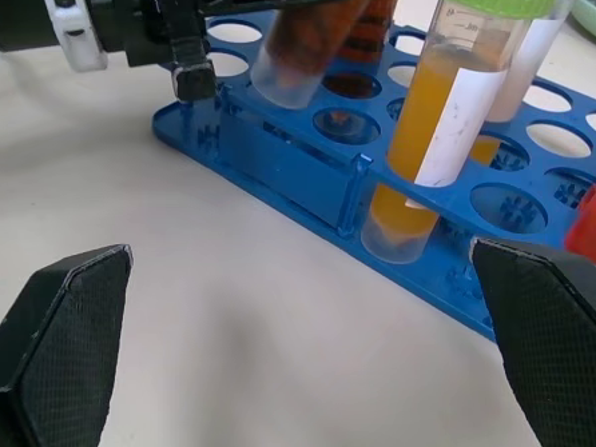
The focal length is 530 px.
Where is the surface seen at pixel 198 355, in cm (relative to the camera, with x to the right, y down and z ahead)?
(-3.4, 4.5, 17.4)

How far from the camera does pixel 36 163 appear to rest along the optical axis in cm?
23.1

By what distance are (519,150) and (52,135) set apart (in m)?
0.21

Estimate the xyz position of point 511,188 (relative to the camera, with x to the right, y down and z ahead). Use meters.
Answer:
(0.078, -0.013, 0.201)

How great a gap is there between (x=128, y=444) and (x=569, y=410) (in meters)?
0.12

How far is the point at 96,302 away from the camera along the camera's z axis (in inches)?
3.22

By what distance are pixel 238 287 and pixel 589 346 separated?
0.14 metres

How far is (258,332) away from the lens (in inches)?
7.33

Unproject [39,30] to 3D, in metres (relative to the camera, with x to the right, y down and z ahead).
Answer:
(-0.079, -0.060, 0.160)

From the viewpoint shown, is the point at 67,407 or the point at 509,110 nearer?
the point at 67,407

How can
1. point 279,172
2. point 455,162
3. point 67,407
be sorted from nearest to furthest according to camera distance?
point 67,407
point 455,162
point 279,172

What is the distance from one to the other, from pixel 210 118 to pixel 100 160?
55 millimetres

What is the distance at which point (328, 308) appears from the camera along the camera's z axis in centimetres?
20.1

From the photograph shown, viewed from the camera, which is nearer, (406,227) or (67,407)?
(67,407)

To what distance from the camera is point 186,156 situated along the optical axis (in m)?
0.25

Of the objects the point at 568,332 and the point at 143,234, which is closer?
the point at 568,332

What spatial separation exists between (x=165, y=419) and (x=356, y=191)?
0.350 feet

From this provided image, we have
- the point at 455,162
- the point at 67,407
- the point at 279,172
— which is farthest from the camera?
the point at 279,172

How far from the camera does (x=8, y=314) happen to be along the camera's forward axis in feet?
0.22

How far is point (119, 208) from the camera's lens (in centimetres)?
22.0

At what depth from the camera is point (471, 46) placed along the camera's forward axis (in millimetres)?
157

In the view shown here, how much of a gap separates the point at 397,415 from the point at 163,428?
7.5cm

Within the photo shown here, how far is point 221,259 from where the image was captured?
0.21 meters
